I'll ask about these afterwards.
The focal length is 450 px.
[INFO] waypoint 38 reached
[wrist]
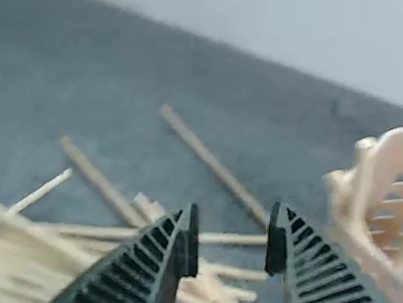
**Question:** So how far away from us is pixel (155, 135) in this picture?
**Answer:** Around 0.416 m.

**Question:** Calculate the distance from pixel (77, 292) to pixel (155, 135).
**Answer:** Around 0.327 m.

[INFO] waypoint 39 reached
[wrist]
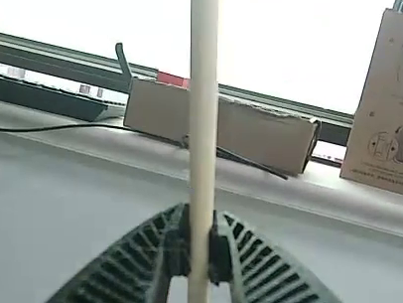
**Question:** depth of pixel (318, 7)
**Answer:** Around 0.623 m.

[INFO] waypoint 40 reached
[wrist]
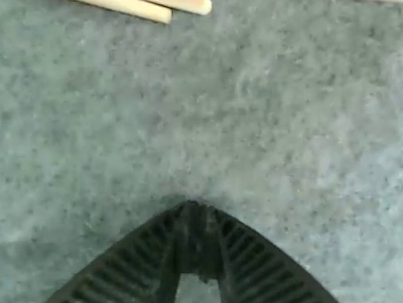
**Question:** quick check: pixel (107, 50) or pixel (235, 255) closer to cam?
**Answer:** Pixel (235, 255).

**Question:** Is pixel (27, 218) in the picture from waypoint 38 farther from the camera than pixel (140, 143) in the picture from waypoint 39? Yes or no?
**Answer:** No.

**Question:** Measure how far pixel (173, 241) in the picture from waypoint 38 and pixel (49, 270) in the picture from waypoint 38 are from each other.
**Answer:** Around 0.230 m.

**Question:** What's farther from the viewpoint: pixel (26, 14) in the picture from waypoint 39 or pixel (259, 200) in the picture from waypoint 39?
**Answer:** Pixel (26, 14) in the picture from waypoint 39.

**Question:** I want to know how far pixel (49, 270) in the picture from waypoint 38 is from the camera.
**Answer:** Around 0.314 m.

